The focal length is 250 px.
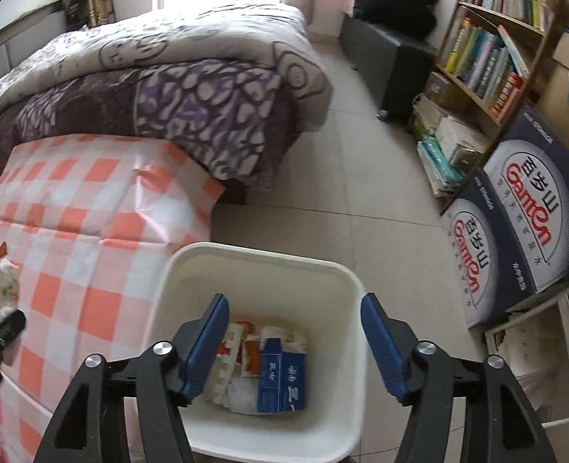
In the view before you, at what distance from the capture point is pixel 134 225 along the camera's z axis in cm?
28.7

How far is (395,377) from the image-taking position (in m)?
0.065

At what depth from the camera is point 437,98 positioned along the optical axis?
724 mm

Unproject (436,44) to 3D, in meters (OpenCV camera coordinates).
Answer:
(0.859, -1.096, 0.960)

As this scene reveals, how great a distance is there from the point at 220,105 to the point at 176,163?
0.422 feet

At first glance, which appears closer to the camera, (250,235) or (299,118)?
(299,118)

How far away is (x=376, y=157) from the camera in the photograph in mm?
848

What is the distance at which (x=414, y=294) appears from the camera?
55.7cm

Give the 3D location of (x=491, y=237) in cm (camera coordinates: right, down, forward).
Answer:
(50.0, 1.1, 46.2)

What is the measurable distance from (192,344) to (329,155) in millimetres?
824

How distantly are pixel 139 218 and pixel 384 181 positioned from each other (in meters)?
0.726

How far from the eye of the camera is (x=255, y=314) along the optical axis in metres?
0.385

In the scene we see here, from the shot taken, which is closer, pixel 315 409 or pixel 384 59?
pixel 315 409

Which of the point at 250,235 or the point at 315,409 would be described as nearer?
the point at 315,409

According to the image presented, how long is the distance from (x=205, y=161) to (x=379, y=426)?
0.642 m

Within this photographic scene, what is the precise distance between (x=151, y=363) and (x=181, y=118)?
44.5 centimetres

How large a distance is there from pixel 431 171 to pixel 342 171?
0.302 metres

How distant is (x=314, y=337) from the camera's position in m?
0.385

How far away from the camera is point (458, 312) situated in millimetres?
529

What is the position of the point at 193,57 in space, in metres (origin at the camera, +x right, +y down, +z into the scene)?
(-0.185, -0.344, 0.392)

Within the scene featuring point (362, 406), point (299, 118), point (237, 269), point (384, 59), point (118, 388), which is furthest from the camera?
point (384, 59)

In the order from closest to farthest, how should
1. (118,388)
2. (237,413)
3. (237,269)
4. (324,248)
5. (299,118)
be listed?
(118,388), (237,269), (237,413), (299,118), (324,248)

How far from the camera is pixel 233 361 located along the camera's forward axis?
378 mm
